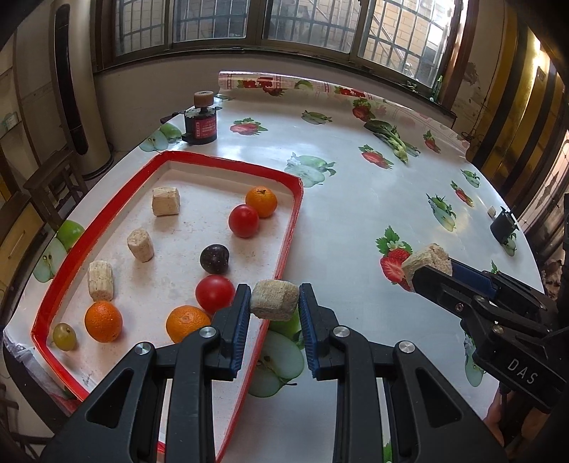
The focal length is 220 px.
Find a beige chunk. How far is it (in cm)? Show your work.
Location: (273, 298)
Edge pixels: (271, 320), (277, 279)
Size in pixels = √((277 - 271)² + (320 - 279)²) = 41 px
Actual size ≈ 2.2 cm
Depth = focal length · actual size / size in pixels = 220 · 2.2 / 41 = 11.8 cm
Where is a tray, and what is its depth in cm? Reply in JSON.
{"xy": [212, 185], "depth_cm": 27.4}
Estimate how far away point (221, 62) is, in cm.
104.2
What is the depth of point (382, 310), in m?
0.192
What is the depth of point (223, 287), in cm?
16.3
